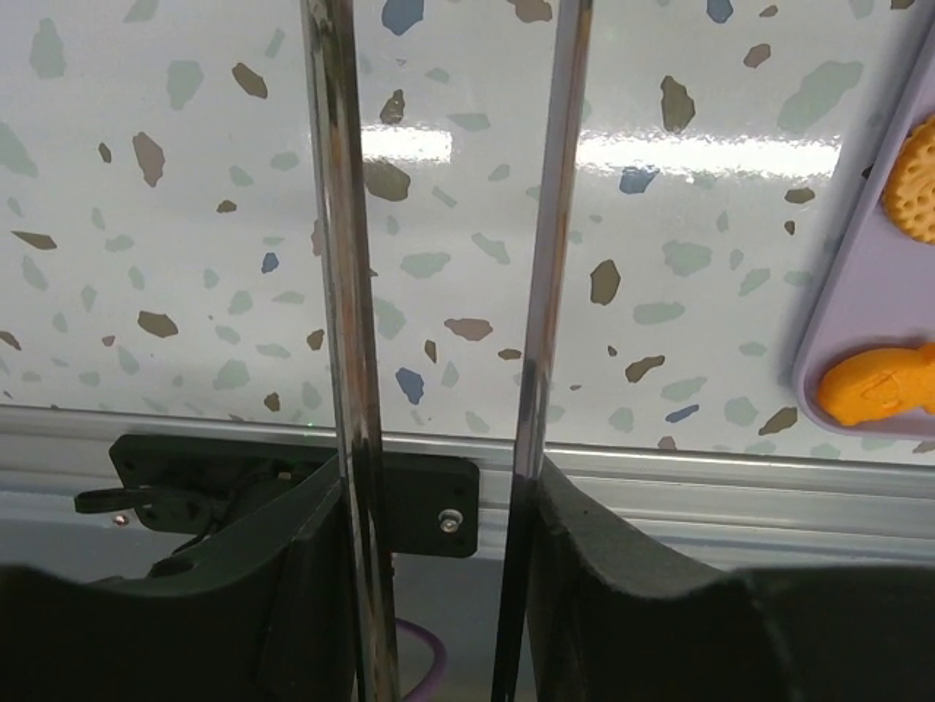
To move the round cookie seen at (910, 186) toward the frame edge it is already nearest, should the wrist yaw right or left? -> left
Is there more horizontal room between the round cookie seen at (910, 186) and the right edge of the photo than between it and the left edge? -> no
